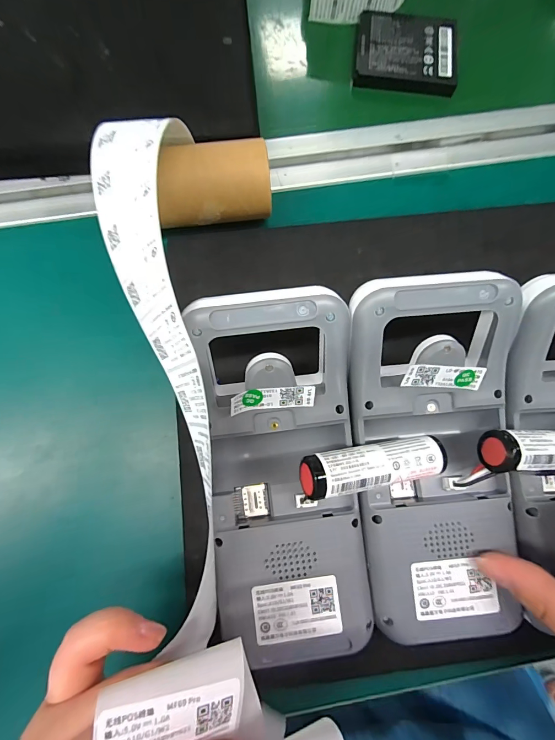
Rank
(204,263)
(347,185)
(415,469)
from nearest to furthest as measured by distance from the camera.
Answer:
(415,469) < (204,263) < (347,185)

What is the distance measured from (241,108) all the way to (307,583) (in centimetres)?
26.0

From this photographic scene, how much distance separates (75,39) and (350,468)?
0.995 ft

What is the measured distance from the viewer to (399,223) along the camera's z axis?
8.50 inches

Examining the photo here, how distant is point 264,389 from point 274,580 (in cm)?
8.8

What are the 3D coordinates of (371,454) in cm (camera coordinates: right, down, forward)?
(4.1, 3.6, 15.3)

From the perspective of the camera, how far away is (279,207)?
22.9 centimetres

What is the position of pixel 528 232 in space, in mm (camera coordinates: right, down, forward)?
(158, -87, 219)

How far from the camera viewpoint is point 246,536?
16.5cm

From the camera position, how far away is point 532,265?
0.716 ft

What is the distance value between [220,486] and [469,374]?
0.132 metres

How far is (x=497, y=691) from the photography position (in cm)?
22.8

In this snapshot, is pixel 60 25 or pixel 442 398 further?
pixel 60 25

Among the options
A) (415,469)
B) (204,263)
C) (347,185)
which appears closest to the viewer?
(415,469)

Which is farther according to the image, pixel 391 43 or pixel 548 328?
pixel 391 43

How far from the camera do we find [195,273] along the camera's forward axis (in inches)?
8.13

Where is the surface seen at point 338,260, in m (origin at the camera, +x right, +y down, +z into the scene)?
(0.038, -0.068, 0.214)

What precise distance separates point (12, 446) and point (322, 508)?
177 millimetres

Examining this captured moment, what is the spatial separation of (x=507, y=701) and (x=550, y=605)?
14.5 centimetres

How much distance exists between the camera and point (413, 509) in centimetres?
16.9

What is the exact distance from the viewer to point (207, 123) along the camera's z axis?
0.201 metres

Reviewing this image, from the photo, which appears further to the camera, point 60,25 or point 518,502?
point 60,25

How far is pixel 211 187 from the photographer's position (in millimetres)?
192
